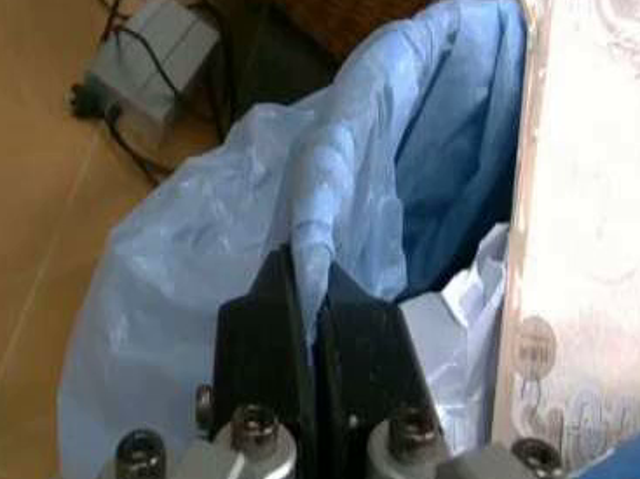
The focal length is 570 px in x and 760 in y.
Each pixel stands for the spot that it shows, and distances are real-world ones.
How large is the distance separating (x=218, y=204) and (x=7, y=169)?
0.68 meters

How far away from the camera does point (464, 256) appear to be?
0.18 meters

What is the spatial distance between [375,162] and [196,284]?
0.05 meters

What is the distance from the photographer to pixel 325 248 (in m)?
0.12

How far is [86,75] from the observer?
0.80 m

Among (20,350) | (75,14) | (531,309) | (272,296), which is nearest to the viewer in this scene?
(272,296)

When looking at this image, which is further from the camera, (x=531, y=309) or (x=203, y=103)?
(x=203, y=103)

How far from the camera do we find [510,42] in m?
0.16

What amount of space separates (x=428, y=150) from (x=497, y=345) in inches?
1.80

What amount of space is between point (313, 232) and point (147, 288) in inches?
1.76

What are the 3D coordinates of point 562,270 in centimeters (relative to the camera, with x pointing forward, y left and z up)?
(16.6, -6.7, -0.7)

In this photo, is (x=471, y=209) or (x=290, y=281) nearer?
(x=290, y=281)

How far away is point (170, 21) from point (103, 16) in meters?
0.12

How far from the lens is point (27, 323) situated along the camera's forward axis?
616 millimetres

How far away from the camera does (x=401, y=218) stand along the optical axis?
169 mm

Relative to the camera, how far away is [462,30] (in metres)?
0.15

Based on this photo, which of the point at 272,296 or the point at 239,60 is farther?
the point at 239,60

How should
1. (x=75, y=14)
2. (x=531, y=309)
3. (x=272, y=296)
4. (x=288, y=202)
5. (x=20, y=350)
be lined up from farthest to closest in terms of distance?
(x=75, y=14) > (x=20, y=350) > (x=531, y=309) > (x=288, y=202) > (x=272, y=296)

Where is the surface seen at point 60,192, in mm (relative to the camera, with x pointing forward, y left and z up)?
(728, 349, 48)

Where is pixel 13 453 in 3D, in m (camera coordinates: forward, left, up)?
(0.538, 0.315, -0.165)

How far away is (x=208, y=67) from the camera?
97.6 centimetres

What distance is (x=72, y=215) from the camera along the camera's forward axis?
28.28 inches
